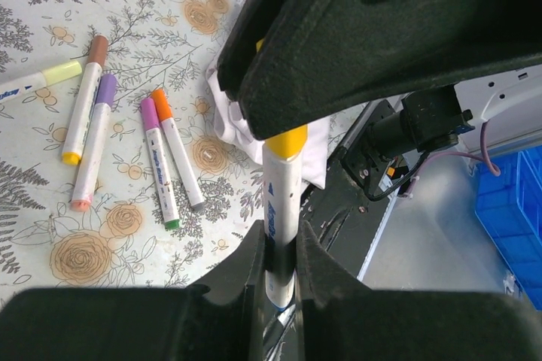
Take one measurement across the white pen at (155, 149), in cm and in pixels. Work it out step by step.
Actual size: about 12.3 cm
Opposite edges: (145, 99), (173, 229)
Size in the image = sqrt((173 - 145)^2 + (229 - 99)^2) = 133 px
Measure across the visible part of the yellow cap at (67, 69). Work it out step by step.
Actual size: about 2.8 cm
Opposite edges: (45, 78), (80, 65)
Size in the image = sqrt((80 - 45)^2 + (78 - 65)^2) = 37 px
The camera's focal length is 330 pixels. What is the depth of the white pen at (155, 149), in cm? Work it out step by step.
Distance = focal length * actual size / size in the image = 330 * 12.3 / 133 = 30.5 cm
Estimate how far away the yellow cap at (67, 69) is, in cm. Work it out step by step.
Distance = focal length * actual size / size in the image = 330 * 2.8 / 37 = 25.0 cm
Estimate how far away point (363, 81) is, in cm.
7.6
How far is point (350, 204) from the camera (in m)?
0.45
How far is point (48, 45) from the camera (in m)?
0.27
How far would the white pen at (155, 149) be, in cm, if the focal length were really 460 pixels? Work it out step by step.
Distance = focal length * actual size / size in the image = 460 * 12.3 / 133 = 42.5 cm
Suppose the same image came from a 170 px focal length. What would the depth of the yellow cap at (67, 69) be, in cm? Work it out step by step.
Distance = focal length * actual size / size in the image = 170 * 2.8 / 37 = 12.9 cm
